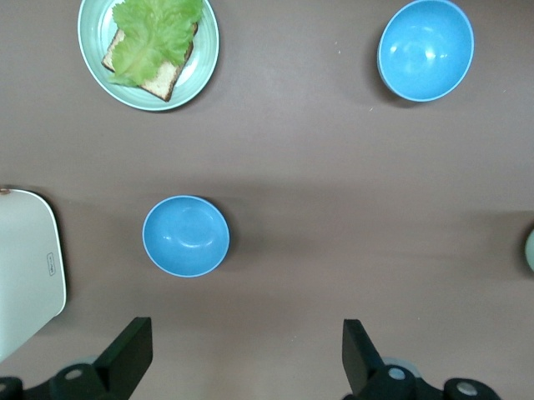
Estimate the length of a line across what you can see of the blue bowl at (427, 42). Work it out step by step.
Real size ≈ 13.1 cm
Opposite edges: (378, 50), (473, 50)
Size in pixels = 473 - 378 = 95 px
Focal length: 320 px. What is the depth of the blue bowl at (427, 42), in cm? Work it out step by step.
Distance = focal length · real size / size in pixels = 320 · 13.1 / 95 = 44.1 cm
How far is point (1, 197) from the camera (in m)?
0.472
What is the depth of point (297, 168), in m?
0.530
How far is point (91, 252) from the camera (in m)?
0.555
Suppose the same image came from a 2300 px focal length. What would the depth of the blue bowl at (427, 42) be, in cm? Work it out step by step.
Distance = focal length · real size / size in pixels = 2300 · 13.1 / 95 = 317.2 cm
